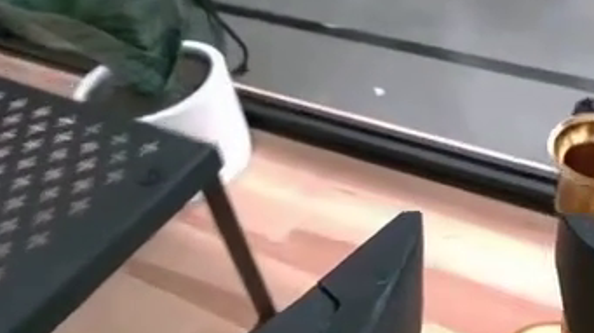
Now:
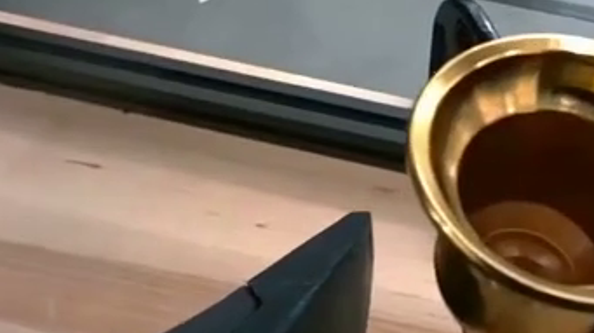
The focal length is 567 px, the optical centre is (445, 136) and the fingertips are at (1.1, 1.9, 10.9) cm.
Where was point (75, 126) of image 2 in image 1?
[340, 169]
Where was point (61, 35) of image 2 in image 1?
[318, 109]
